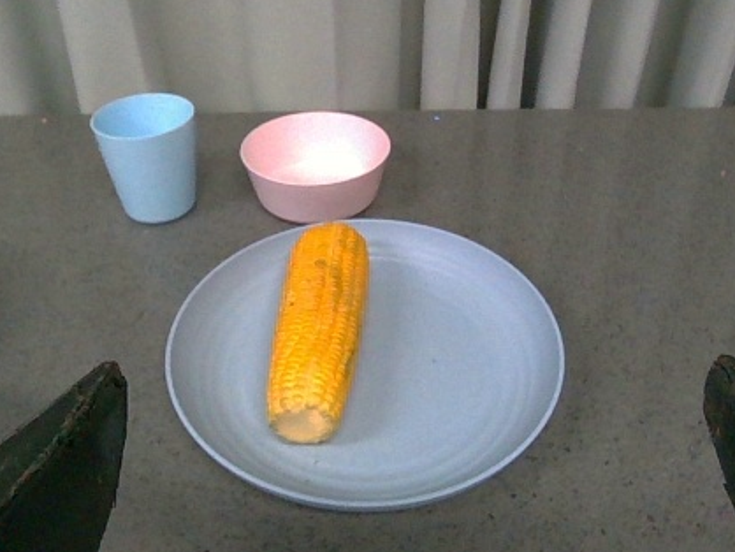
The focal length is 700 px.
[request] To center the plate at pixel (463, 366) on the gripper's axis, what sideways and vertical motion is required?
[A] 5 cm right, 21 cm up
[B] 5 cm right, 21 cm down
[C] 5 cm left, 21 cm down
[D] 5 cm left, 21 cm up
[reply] [B]
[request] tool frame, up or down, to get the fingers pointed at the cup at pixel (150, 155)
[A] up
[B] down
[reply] [B]
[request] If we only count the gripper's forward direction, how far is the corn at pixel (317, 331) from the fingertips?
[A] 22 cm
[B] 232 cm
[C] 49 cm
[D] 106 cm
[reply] [A]
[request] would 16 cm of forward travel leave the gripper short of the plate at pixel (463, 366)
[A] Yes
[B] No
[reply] [A]
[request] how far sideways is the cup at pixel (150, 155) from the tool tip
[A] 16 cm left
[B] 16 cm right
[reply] [A]
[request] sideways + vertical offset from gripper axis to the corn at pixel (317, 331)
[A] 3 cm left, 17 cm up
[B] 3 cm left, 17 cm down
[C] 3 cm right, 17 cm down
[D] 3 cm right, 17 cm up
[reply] [B]
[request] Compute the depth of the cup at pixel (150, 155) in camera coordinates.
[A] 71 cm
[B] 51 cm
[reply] [B]
